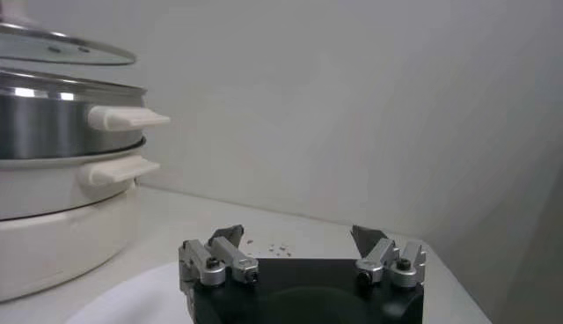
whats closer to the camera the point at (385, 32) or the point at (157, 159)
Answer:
the point at (385, 32)
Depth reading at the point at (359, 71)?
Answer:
roughly 55.7 centimeters
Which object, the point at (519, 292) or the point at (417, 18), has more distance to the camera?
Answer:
the point at (519, 292)
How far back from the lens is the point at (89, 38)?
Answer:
roughly 62.1 centimeters
